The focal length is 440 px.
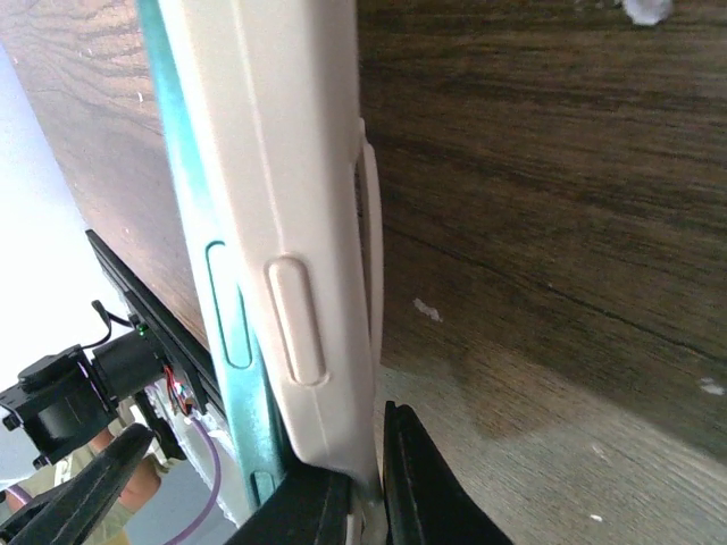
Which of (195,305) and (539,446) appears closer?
(539,446)

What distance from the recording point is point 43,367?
1.359ft

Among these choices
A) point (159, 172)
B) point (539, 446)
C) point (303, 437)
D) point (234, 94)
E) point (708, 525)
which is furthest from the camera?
point (159, 172)

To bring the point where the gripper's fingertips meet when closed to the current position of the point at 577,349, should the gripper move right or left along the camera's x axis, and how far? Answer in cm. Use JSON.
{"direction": "right", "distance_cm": 4.0}

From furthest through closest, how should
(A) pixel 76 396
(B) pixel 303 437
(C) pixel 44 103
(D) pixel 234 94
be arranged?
1. (C) pixel 44 103
2. (A) pixel 76 396
3. (B) pixel 303 437
4. (D) pixel 234 94

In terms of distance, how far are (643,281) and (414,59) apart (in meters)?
0.058

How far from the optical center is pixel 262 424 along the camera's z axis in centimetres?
6.2

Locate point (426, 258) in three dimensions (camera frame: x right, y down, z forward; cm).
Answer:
(1.6, -0.3, 10.8)

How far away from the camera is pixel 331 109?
38mm

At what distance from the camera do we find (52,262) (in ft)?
2.183

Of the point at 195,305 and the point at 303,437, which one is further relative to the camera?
the point at 195,305

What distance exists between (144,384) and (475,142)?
48.7 cm

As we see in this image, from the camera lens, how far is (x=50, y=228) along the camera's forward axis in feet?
2.123

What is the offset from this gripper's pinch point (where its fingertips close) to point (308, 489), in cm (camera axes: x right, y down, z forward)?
(-0.9, -0.5, -3.6)

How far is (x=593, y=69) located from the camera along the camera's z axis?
0.208ft

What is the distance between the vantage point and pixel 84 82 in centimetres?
29.3

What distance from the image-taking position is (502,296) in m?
0.095

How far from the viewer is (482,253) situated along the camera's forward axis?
0.308ft

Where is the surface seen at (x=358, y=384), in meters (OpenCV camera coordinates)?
(0.000, 0.014, 0.055)

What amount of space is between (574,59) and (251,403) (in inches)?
2.67

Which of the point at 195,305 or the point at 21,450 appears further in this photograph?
the point at 21,450

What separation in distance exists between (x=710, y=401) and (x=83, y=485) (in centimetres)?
11.8

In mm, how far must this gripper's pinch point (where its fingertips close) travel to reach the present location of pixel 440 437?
52

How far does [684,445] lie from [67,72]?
0.402 metres

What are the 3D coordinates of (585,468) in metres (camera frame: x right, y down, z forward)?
(0.050, 0.043, 0.097)

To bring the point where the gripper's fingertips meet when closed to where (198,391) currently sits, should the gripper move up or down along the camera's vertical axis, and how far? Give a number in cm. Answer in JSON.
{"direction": "down", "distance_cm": 8.0}
